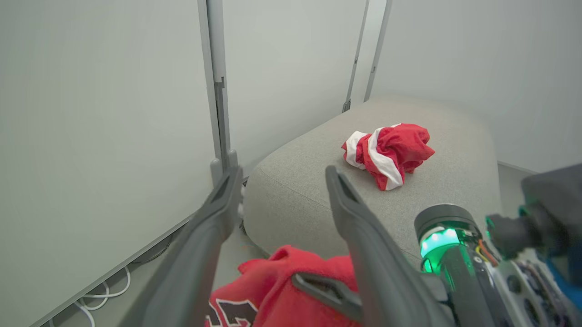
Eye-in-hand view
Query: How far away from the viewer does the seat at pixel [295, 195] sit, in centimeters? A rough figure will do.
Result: approx. 49 cm
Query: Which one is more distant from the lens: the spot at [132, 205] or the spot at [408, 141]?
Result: the spot at [132, 205]
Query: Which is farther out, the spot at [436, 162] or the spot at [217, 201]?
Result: the spot at [436, 162]
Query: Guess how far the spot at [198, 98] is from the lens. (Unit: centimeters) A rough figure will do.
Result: approx. 62 cm
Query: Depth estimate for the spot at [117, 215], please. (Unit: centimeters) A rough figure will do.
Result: approx. 53 cm
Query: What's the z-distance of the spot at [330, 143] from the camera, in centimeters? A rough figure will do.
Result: approx. 62 cm
